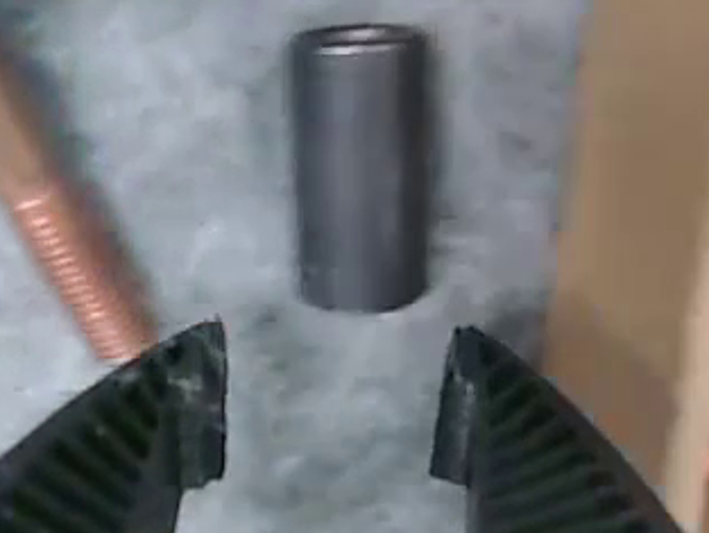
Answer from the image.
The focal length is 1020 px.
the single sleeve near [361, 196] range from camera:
13.3 centimetres.
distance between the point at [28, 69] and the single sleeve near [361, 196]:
4.6 centimetres.
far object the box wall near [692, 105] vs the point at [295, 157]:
The point at [295, 157].
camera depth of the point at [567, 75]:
14.6 centimetres.
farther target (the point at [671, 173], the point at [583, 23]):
The point at [583, 23].
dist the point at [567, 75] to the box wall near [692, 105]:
3.4 centimetres.
